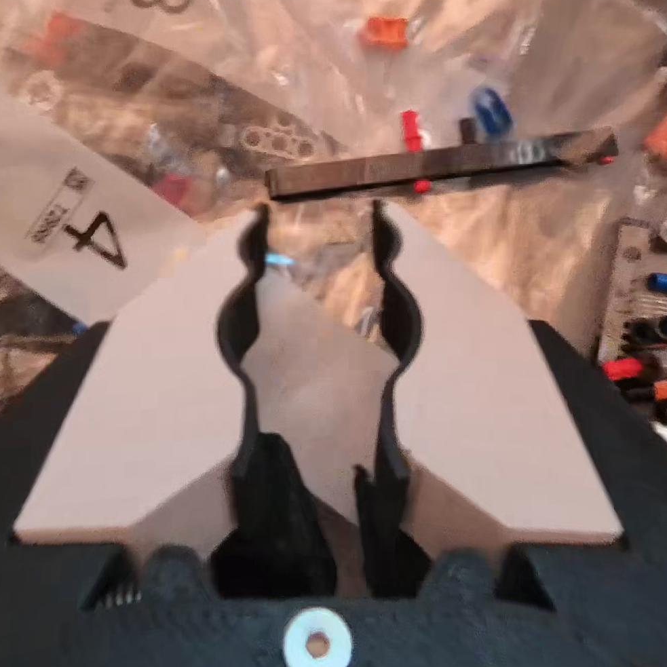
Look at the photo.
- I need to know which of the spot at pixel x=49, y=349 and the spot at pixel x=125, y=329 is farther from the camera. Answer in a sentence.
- Seen from the camera, of the spot at pixel x=49, y=349 and the spot at pixel x=125, y=329 the further one is the spot at pixel x=49, y=349.
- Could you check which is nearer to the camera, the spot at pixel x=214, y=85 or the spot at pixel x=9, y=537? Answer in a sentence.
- In this photo, of the spot at pixel x=214, y=85 and the spot at pixel x=9, y=537, the one closer to the camera is the spot at pixel x=9, y=537.
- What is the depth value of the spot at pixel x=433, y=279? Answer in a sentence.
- Along the camera's viewing axis, the spot at pixel x=433, y=279 is 104mm out.
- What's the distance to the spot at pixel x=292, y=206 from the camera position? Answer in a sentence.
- In this image, the depth of the spot at pixel x=292, y=206 is roughly 159mm.
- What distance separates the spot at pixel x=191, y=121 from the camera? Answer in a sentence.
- The range from the camera to the spot at pixel x=191, y=121 is 152mm.
